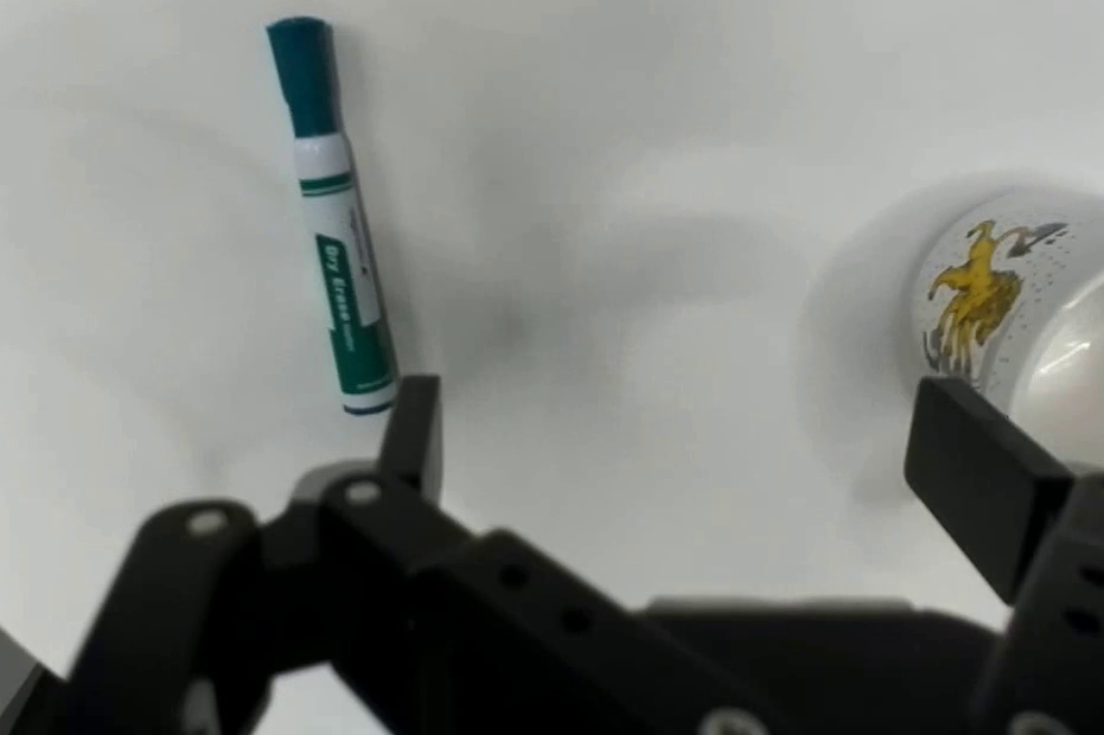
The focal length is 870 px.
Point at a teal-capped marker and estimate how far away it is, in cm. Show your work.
Position in the image: (299, 33)
Opposite edges: (296, 16), (374, 412)
Size in pixels = sqrt((374 - 296)**2 + (412 - 16)**2) = 404 px
Actual size ~ 13.5 cm
Distance = focal length * actual size / size in pixels = 870 * 13.5 / 404 = 29.1 cm
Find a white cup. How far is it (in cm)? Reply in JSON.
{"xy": [1085, 298], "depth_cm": 21.3}
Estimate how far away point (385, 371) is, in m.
0.31
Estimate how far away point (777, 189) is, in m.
0.29
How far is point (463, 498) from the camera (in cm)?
33.2
